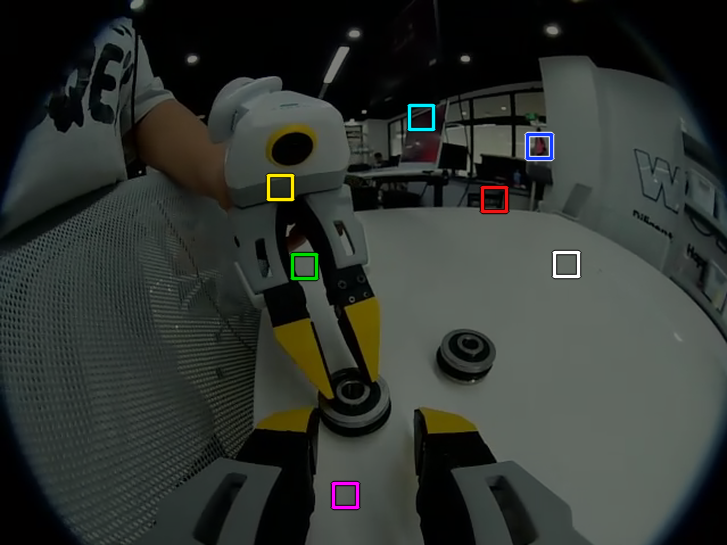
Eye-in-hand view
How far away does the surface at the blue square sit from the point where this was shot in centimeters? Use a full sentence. The distance from the camera to the surface at the blue square is 168.7cm.
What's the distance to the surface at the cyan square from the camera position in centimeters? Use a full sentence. From the viewpoint of this photo, the surface at the cyan square is 71.4cm away.
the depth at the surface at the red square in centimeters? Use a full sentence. Looking through the camera, the surface at the red square is about 189.0cm away.
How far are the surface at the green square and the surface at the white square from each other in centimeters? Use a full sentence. The real-world distance between the surface at the green square and the surface at the white square is approximately 43.9cm.
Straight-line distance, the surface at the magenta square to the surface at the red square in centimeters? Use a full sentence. The Euclidean distance from the surface at the magenta square to the surface at the red square measures 230.7cm.
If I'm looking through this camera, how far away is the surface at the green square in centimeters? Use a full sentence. The surface at the green square appears at a camera distance of 31.1cm.
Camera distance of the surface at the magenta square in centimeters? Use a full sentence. The camera's distance to the surface at the magenta square comes out to 8.1cm.
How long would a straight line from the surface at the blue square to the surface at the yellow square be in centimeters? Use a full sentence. The distance separating the surface at the blue square and the surface at the yellow square is roughly 270.1cm.
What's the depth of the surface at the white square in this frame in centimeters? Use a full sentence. From where the picture was taken, the surface at the white square is about 31.7cm away.
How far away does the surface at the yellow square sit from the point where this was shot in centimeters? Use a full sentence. The distance from the camera to the surface at the yellow square is 12.4cm.
